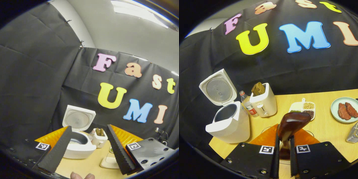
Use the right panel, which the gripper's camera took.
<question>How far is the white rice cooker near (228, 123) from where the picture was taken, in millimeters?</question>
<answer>281 mm or so.</answer>
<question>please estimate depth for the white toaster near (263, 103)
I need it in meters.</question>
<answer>About 0.431 m from the camera.</answer>
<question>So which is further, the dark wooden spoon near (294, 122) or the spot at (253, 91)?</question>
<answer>That's the spot at (253, 91).</answer>
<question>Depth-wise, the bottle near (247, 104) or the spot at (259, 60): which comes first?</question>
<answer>That's the bottle near (247, 104).</answer>
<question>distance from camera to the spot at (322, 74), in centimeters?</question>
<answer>About 49.8 cm from the camera.</answer>
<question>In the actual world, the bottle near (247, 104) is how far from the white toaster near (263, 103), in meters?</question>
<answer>I'd say 0.114 m.</answer>
